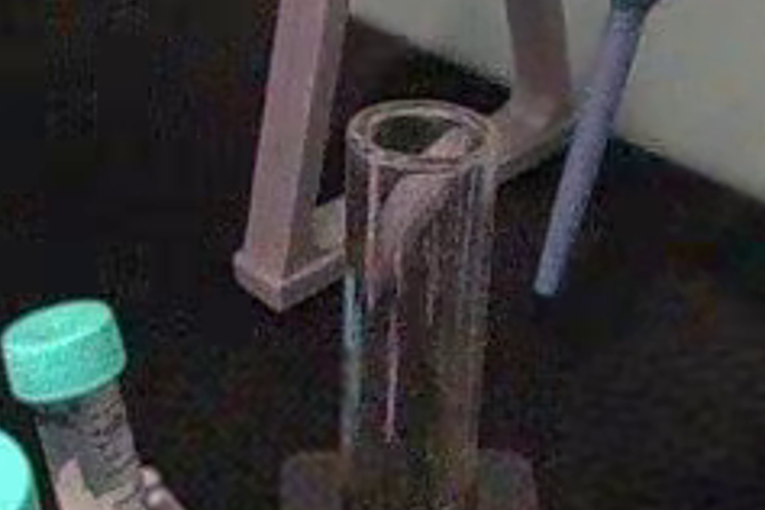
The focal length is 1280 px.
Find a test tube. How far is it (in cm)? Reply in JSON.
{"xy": [414, 482], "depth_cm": 13.8}
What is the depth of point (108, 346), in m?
0.236
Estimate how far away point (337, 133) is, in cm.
53.1
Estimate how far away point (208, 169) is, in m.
0.515
